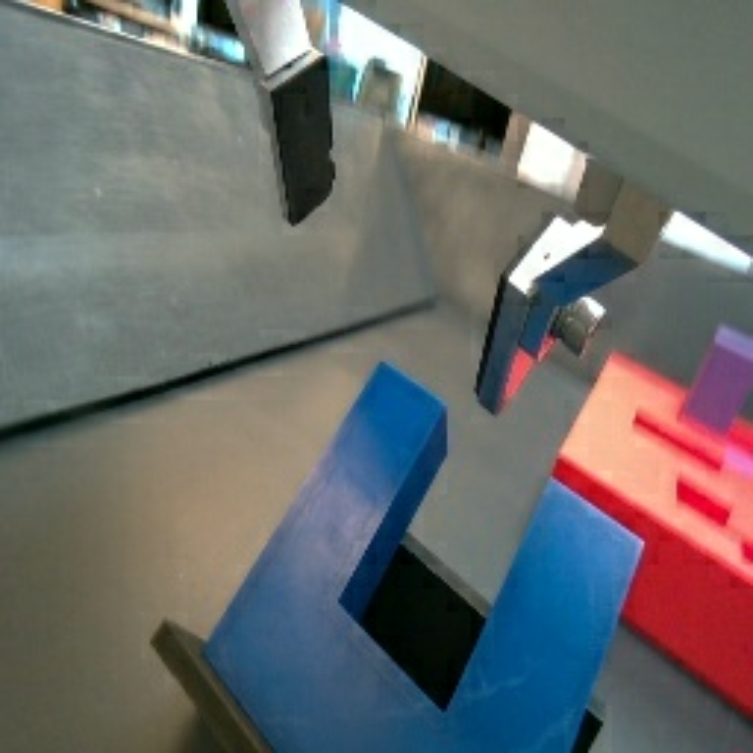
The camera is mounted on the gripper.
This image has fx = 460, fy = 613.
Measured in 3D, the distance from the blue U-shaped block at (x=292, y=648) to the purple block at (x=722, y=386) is 366 mm.
